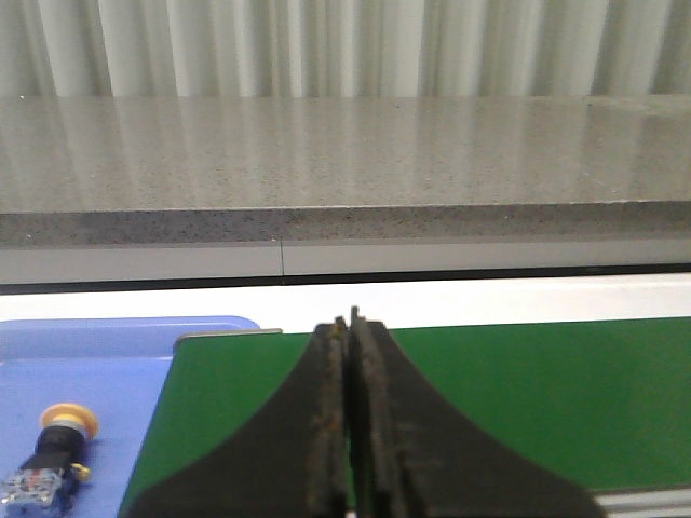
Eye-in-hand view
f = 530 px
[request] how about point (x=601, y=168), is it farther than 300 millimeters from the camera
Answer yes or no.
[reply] yes
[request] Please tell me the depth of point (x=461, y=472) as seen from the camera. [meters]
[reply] approx. 0.063 meters
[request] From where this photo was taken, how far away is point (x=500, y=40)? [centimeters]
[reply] approx. 109.1 centimeters
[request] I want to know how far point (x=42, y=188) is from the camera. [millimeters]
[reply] approx. 594 millimeters
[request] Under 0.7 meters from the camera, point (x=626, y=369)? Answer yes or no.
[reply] yes
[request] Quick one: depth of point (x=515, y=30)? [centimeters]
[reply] approx. 107.7 centimeters
